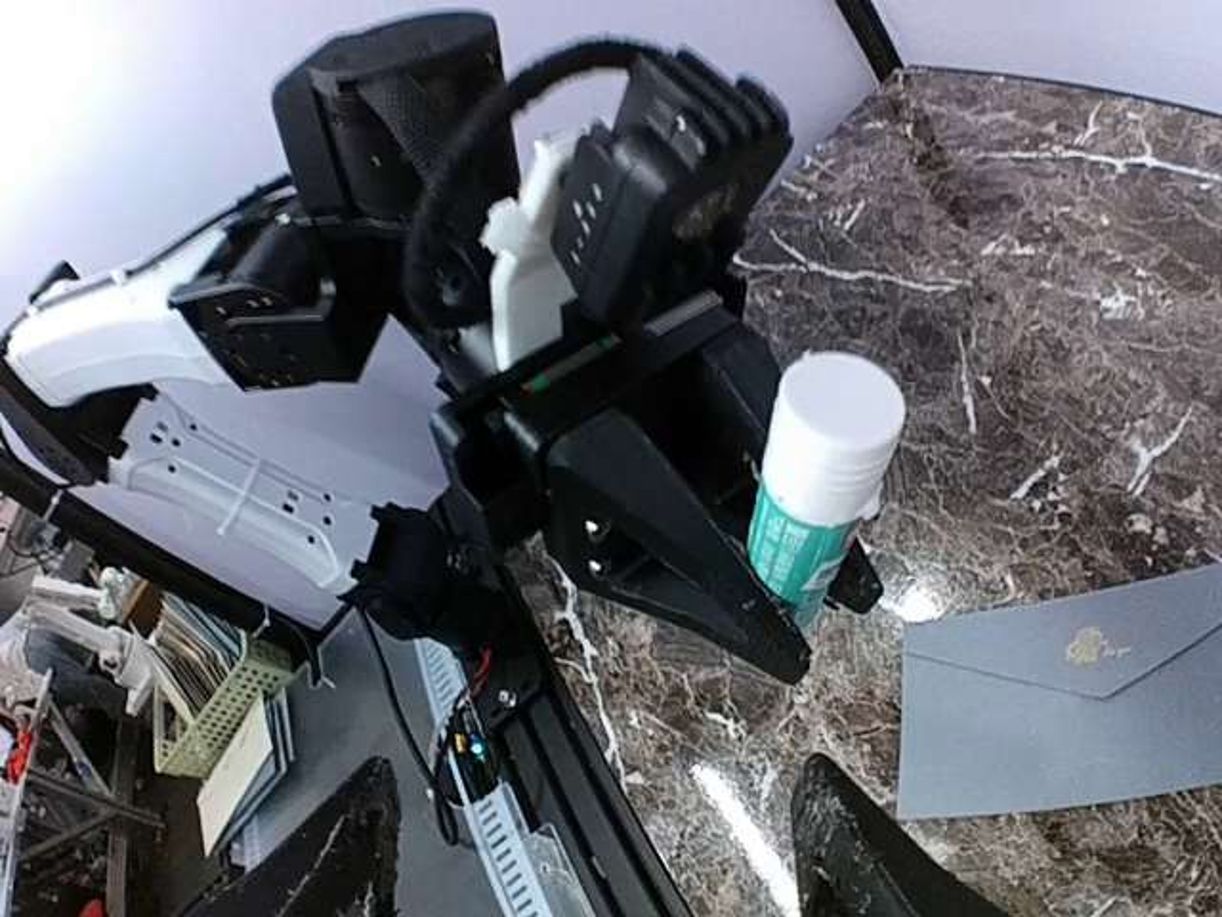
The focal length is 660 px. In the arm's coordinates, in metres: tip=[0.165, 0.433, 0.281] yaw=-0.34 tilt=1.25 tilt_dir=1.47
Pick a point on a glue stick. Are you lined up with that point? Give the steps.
Glue stick: at (837, 411)
Spot straight below the gripper: (917, 856)
Error right in the image ≈ 0.051 m, ignoring height (the point only appears left of the landing spot because of the viewpoint)
Error up in the image ≈ 0.054 m
Image right, in the arm's axes = (cos(yaw), sin(yaw)) = (cos(-0.34), sin(-0.34)) = (0.943, -0.333)
Image up, in the arm's axes = (-sin(yaw), cos(yaw)) = (0.333, 0.943)
Move = error right × image right + error up × image up = 0.051 × (0.943, -0.333) + 0.054 × (0.333, 0.943) = (0.066, 0.034) m
New position = tip + move = (0.165, 0.433) + (0.066, 0.034) = (0.231, 0.467) m
Length of the move = √(0.066² + 0.034²) = 0.074 m
Lined up (within 0.02 m)? 0.074 ≥ 0.02, so no
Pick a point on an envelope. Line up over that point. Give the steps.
Envelope: at (1083, 698)
Spot straight below the gripper: (917, 856)
Error right in the image ≈ 0.101 m
Error up in the image ≈ 0.051 m
Image right, in the arm's axes = (cos(yaw), sin(yaw)) = (cos(-0.34), sin(-0.34)) = (0.943, -0.333)
Image up, in the arm's axes = (-sin(yaw), cos(yaw)) = (0.333, 0.943)
Move = error right × image right + error up × image up = 0.101 × (0.943, -0.333) + 0.051 × (0.333, 0.943) = (0.112, 0.014) m
New position = tip + move = (0.165, 0.433) + (0.112, 0.014) = (0.277, 0.447) m
Length of the move = √(0.112² + 0.014²) = 0.113 m
Lined up before the move (within 0.02 m)? 0.113 ≥ 0.02, so no
